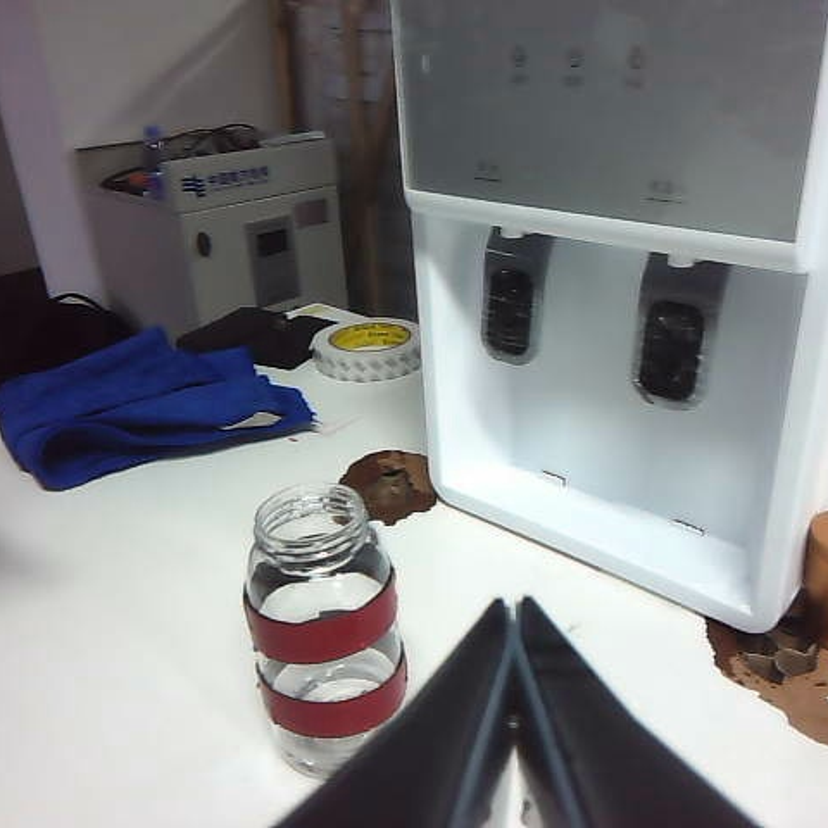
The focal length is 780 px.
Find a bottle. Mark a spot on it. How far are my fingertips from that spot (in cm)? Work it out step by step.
Where the fingertips would meet: at (424, 718), depth ≈ 9.6 cm
Bottle: at (321, 578), depth ≈ 30.4 cm
Forward = object depth - fingertip depth = 30.4 - 9.6 = 20.8 cm
Right of the fingertips ≈ -5.9 cm
Down from the fingertips ≈ 2.7 cm
Straight-line distance = sqrt(forward^2 + right^2 + down^2) = sqrt(20.8^2 + (-5.9)^2 + 2.7^2) = 21.8 cm
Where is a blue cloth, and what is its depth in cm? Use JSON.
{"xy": [140, 401], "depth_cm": 62.1}
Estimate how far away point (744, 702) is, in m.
0.376
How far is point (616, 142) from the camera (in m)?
0.342
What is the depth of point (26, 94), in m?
1.858
